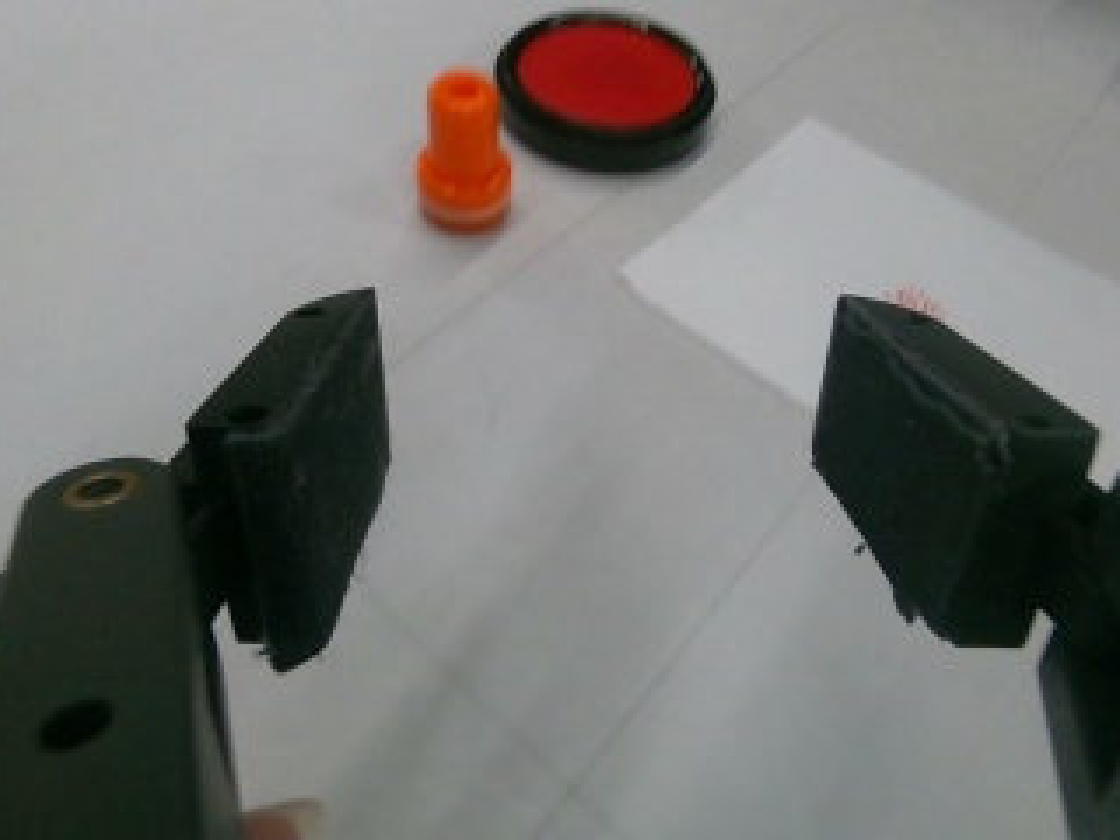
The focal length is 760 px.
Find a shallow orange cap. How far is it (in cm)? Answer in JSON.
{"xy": [463, 159], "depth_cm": 19.2}
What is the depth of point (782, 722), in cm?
13.8
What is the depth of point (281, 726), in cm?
13.1
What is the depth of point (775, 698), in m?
0.141
